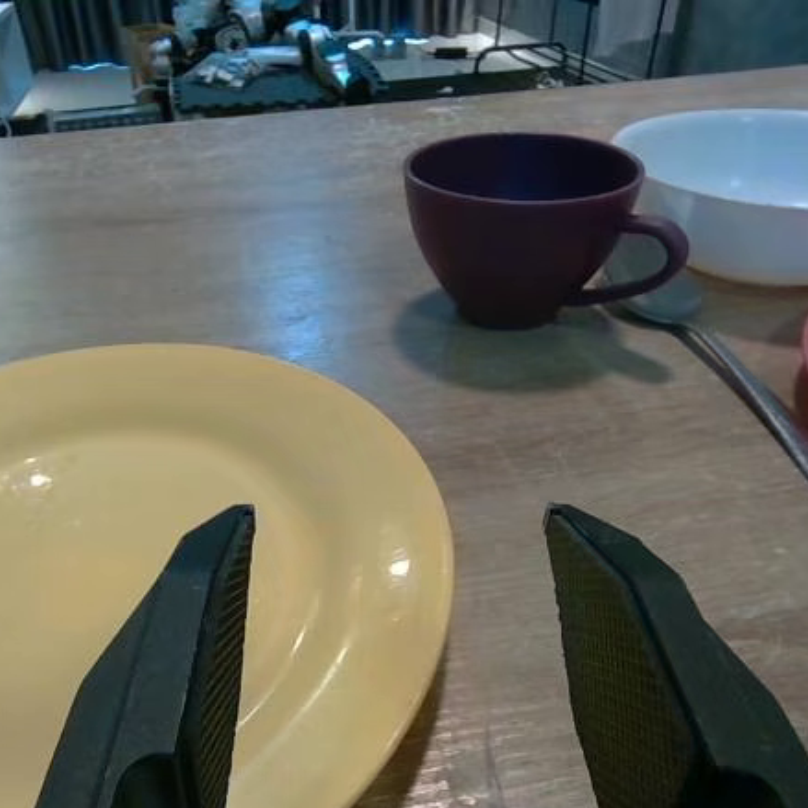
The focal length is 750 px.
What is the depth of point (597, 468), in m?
0.24
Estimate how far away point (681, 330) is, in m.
0.31
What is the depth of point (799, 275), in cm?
31.2
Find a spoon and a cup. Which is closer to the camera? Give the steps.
Spoon: pixel (672, 308), depth ≈ 31.6 cm
Cup: pixel (488, 238), depth ≈ 27.8 cm
Comparison: 27.8 < 31.6
Closer: cup
